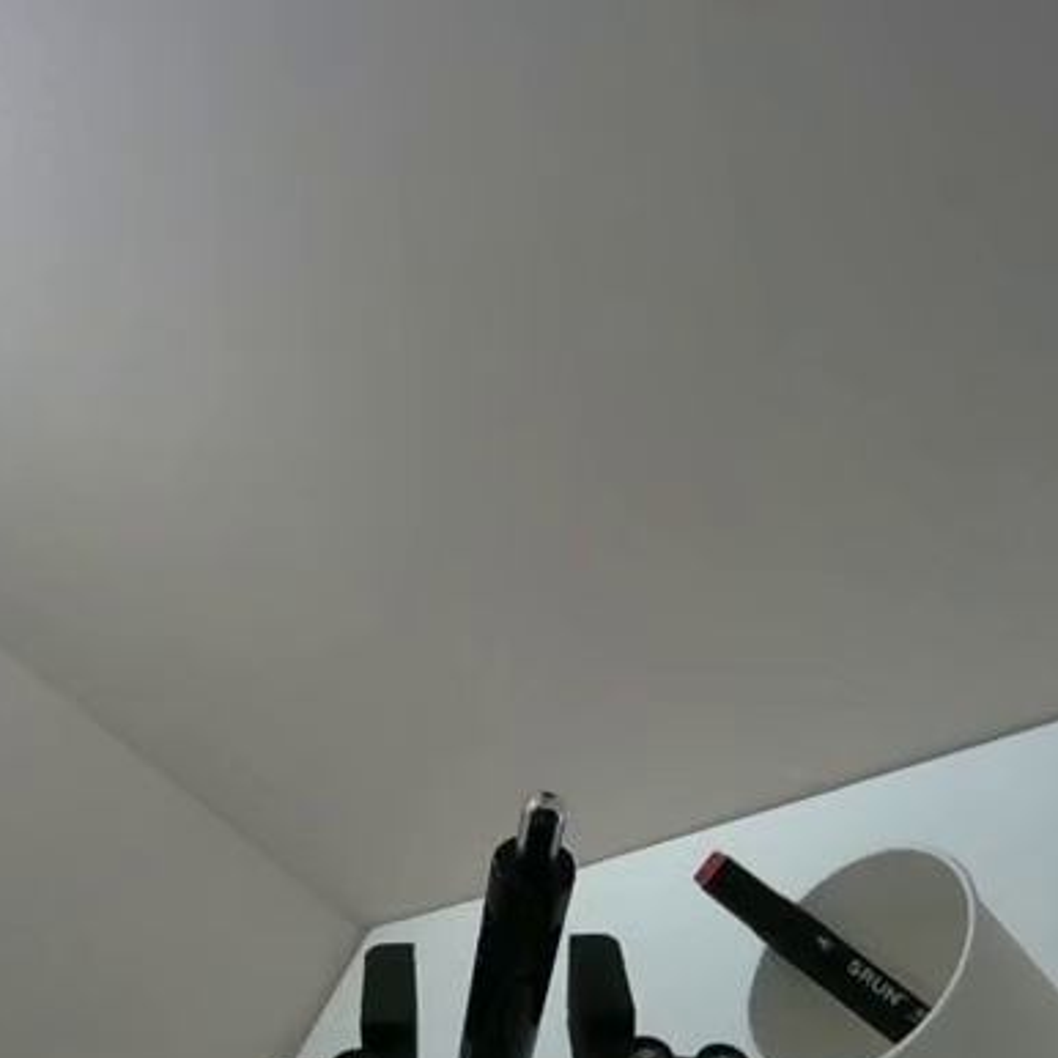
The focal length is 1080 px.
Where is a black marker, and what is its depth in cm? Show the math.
Pixel: (530, 864)
Opposite edges: (469, 989), (544, 1002)
Apparent size = sqrt((544 - 469)^2 + (1002 - 989)^2) = 76 px
Physical size ≈ 1.1 cm
Distance from the camera = focal length * physical size / apparent size = 1080 * 1.1 / 76 = 15.6 cm
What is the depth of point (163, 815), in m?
1.00
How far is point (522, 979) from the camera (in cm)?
15.3
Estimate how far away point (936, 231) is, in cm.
38.6
